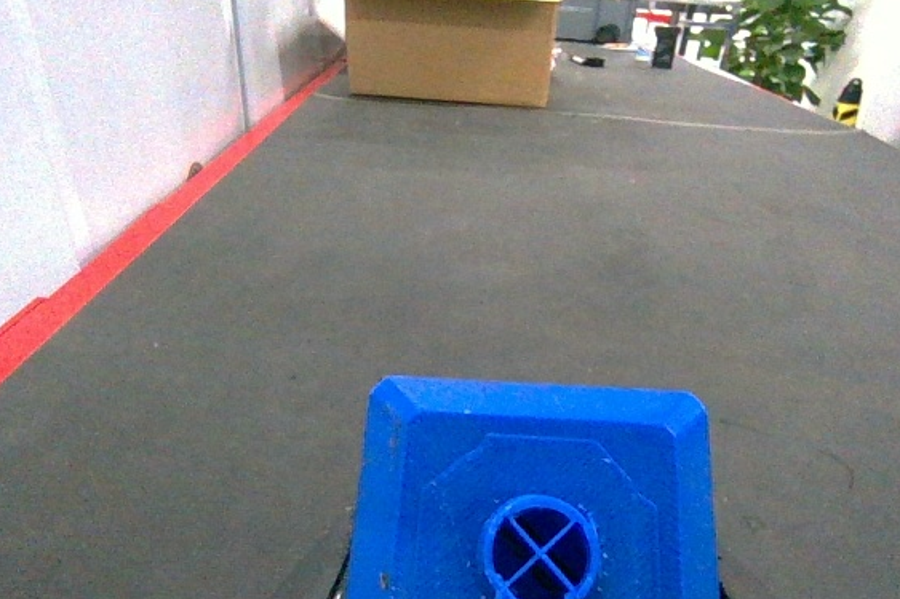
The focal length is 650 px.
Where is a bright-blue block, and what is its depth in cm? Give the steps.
Location: (533, 595)
Edges: (352, 558), (715, 558)
Apparent size = 715 - 352 = 363 px
True size ≈ 4.3 cm
Distance = focal length × true size / apparent size = 650 × 4.3 / 363 = 7.7 cm
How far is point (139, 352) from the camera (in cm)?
53.7
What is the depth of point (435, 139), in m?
1.21
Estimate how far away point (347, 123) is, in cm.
128.2
